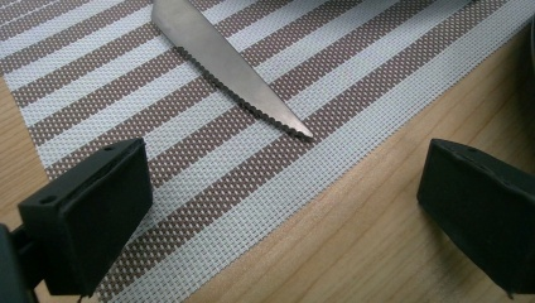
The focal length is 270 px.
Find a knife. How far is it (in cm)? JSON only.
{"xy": [181, 22], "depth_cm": 13.3}
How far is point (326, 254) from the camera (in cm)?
8.9
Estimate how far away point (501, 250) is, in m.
0.062
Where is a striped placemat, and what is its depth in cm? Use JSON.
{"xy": [358, 59], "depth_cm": 12.1}
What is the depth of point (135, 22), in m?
0.135
